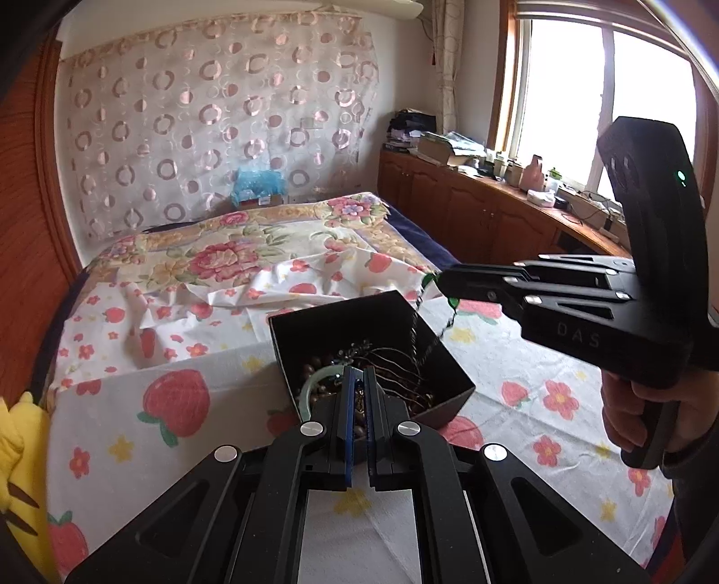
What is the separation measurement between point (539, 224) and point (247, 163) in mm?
1819

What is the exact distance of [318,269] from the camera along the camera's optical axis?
878 mm

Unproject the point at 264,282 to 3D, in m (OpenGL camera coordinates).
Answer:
(-0.283, 0.070, -0.790)

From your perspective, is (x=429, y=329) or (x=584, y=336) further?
(x=429, y=329)

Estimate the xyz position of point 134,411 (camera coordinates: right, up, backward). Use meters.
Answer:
(-0.218, -0.103, -0.187)

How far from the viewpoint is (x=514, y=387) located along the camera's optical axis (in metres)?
0.26

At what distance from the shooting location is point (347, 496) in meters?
0.17

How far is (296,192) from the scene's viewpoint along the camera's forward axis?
6.190 ft

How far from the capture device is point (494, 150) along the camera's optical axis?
1.51 metres

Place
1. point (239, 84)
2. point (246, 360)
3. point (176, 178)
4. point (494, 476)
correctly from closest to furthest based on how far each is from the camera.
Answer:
point (494, 476), point (246, 360), point (239, 84), point (176, 178)

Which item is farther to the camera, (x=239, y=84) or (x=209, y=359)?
(x=239, y=84)

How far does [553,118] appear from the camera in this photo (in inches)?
44.30

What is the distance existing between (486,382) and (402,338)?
10.3 cm

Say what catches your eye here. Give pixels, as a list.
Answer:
- pale green bangle (307, 392)
- yellow plush toy (16, 449)
- black open box (452, 390)

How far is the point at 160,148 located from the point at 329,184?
1.29 m

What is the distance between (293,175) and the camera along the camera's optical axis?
5.943ft

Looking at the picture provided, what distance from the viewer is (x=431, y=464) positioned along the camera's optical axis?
6.4cm

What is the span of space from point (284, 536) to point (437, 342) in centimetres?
20.1
